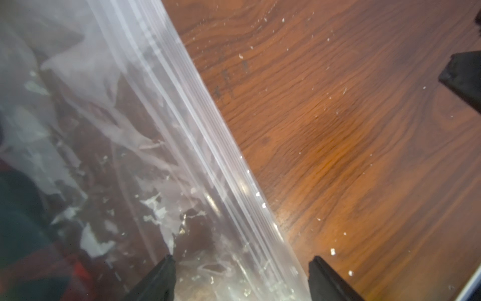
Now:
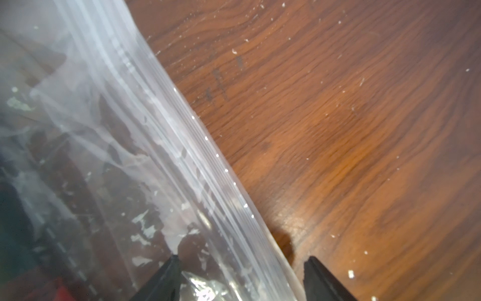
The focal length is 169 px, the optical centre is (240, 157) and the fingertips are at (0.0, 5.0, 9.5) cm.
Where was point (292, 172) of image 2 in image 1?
[287, 164]
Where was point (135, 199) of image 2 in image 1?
[148, 182]
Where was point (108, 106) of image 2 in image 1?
[128, 87]
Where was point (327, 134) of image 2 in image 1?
[316, 133]
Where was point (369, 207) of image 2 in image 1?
[348, 195]
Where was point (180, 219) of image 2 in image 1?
[189, 202]
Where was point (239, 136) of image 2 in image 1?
[243, 131]
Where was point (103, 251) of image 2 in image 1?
[117, 230]
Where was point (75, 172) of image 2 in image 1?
[91, 155]
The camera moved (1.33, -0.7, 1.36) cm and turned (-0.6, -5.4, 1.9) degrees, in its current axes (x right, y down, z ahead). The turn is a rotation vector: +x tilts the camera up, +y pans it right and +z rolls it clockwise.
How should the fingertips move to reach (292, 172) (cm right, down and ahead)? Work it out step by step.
Same point in image 1: (287, 164)
Lens distortion: small
With the camera's turn undone = (287, 164) rotated by (0.6, 5.4, -1.9) degrees = (305, 161)
Shift in x = 305 − 292 = 13 px
Pixels from centre = 305 − 240 = 65 px
Depth = (focal length × move right − pixels from centre × move ahead) ÷ shift = (169 × 1.33 − 65 × 1.36) ÷ 13 = (224.77 − 88.4) ÷ 13 = 136.37 ÷ 13 = 10.5 cm
Right of the camera = (x − centre x) × depth ÷ focal length = (292 − 240) × 10.5 ÷ 169 = 3.2 cm
Down from the camera = (y − centre y) × depth ÷ focal length = (172 − 157) × 10.5 ÷ 169 = 0.9 cm
Offset = (right, down, depth) − fingertips = (3.2, 0.9, 10.5) − (0.0, 5.0, 9.5) = (3.2, -4.1, 1.0) cm
Between the fingers? no
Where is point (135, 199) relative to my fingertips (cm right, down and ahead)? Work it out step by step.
Same point in image 1: (148, 182)
Lens distortion: small
With the camera's turn undone = (148, 182) rotated by (0.6, 5.4, -1.9) degrees = (169, 182)
Shift in x = 169 − 135 = 34 px
Pixels from centre = 169 − 240 = -71 px
Depth = (focal length × move right − pixels from centre × move ahead) ÷ shift = (169 × 1.33 − (-71) × 1.36) ÷ 34 = (224.77 − (-96.56)) ÷ 34 = 321.33 ÷ 34 = 9.5 cm
Right of the camera ≈ -5.9 cm
Down from the camera ≈ 2.2 cm
Offset = (right, down, depth) − fingertips = (-5.9, 2.2, 9.5) − (0.0, 5.0, 9.5) = (-5.9, -2.8, 0.0) cm
Between the fingers? no
